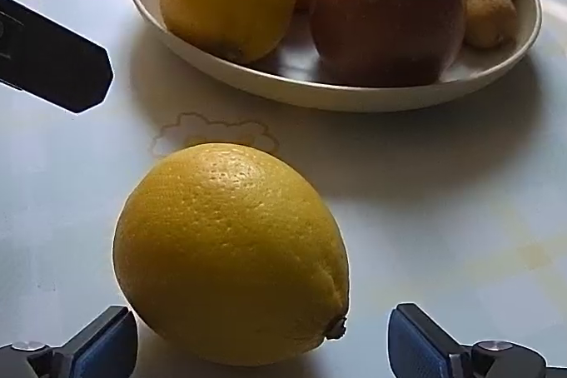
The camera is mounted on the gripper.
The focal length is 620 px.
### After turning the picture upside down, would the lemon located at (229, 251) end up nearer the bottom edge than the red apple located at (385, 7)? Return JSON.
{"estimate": "no"}

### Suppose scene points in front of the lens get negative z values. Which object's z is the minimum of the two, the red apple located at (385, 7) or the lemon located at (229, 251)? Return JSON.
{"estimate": "the red apple"}

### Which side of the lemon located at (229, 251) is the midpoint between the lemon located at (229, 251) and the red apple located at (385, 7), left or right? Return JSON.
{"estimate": "right"}

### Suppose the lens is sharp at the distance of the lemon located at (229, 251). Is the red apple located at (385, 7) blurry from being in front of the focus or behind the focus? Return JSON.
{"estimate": "behind the focus"}

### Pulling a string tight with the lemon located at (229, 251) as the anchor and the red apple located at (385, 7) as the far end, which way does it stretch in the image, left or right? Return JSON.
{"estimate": "right"}

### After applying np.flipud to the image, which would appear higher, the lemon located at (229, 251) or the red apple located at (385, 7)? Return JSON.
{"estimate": "the lemon"}

